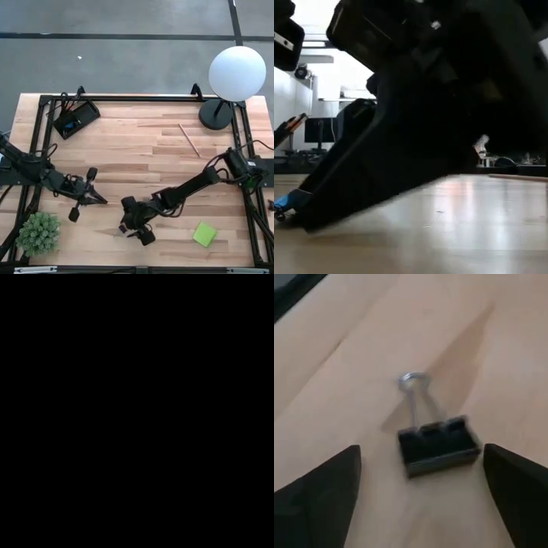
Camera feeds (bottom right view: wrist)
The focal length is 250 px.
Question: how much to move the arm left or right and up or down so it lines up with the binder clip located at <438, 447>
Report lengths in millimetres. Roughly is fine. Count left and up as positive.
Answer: (-4, +6)

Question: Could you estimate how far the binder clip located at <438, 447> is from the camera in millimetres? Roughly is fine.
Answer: 103

